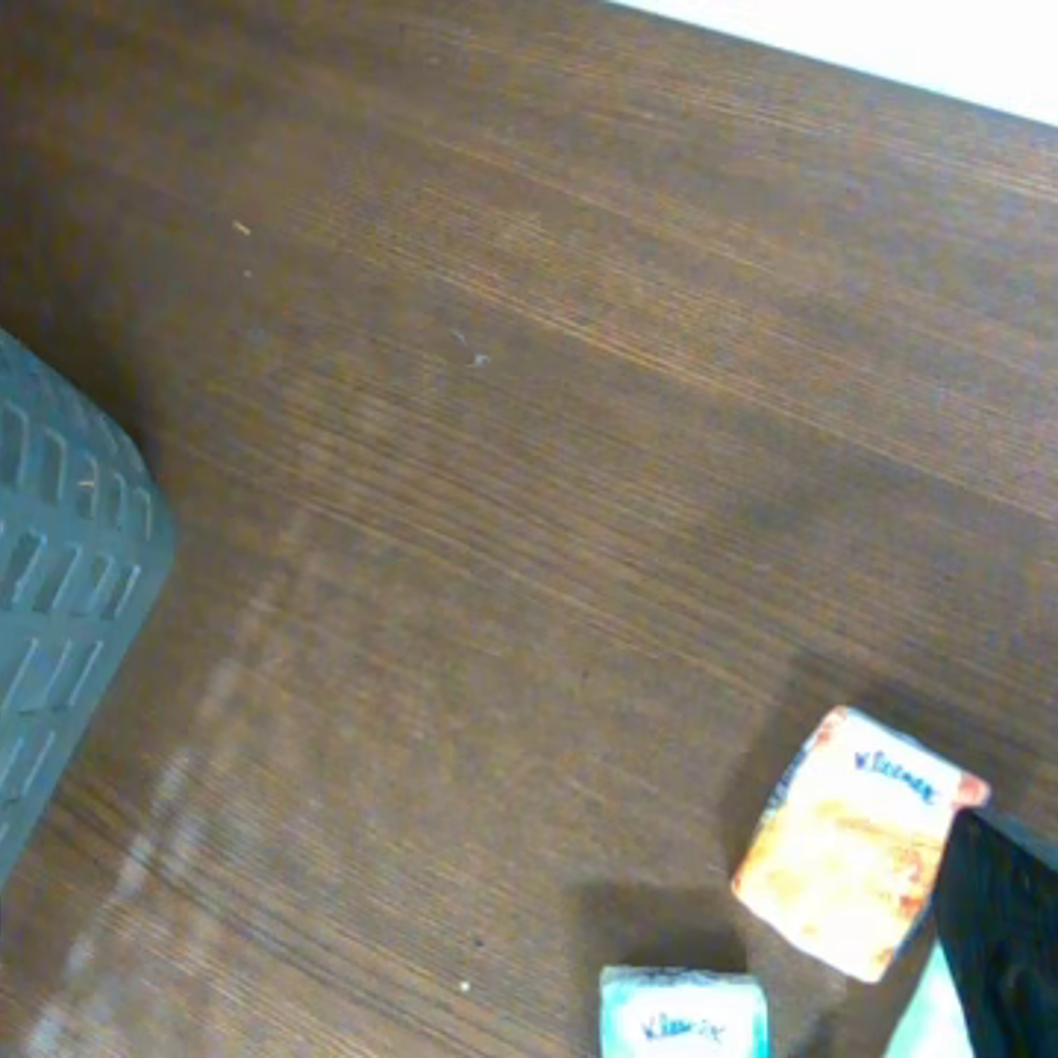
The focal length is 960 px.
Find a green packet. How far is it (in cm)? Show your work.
Pixel: (677, 1012)
Edges: (601, 1012), (765, 1012)
Size in pixels = 765 - 601 = 164 px
Actual size: about 5.4 cm
Distance = focal length * actual size / size in pixels = 960 * 5.4 / 164 = 31.6 cm
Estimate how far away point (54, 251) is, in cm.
44.4
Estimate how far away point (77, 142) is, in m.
0.45
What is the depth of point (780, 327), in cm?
37.8
